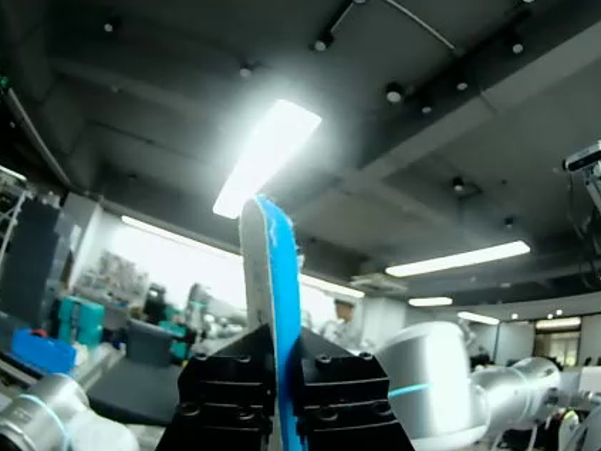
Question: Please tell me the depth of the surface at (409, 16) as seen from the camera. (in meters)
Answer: around 1.537 meters

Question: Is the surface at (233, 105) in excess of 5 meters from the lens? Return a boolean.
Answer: false

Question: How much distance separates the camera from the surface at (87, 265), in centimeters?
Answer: around 444.2 centimeters

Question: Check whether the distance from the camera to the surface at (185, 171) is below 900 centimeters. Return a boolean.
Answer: true

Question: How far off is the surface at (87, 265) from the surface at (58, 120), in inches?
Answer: around 105.3 inches

